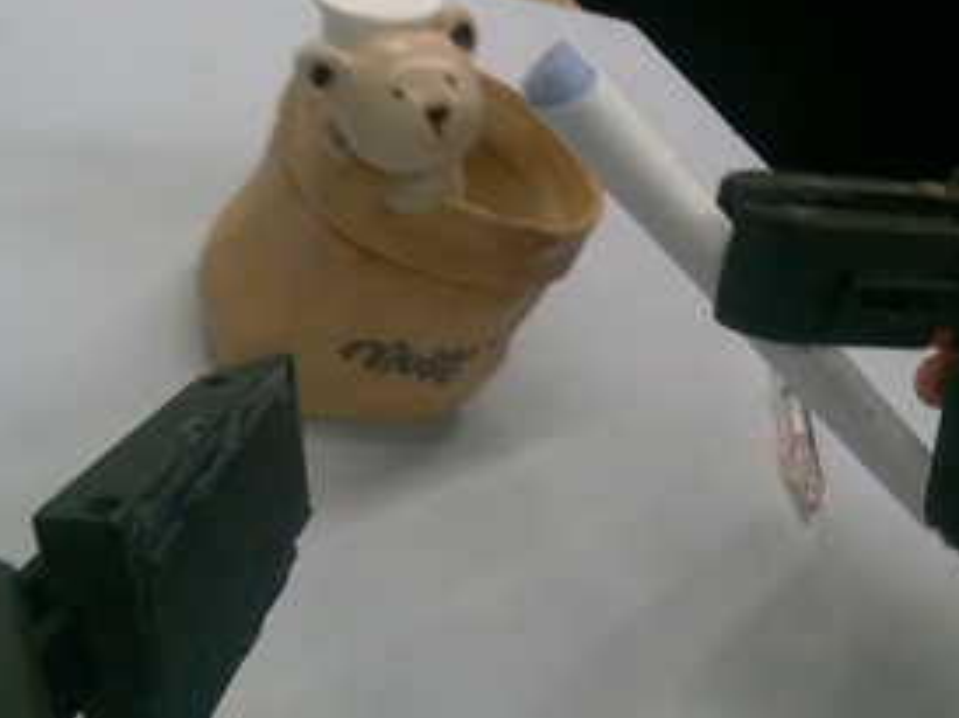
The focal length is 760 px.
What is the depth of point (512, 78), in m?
0.406
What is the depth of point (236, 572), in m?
0.080
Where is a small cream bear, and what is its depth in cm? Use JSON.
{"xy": [397, 89], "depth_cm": 13.2}
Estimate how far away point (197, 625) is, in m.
0.073
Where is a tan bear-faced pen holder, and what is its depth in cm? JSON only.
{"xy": [365, 285], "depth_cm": 16.4}
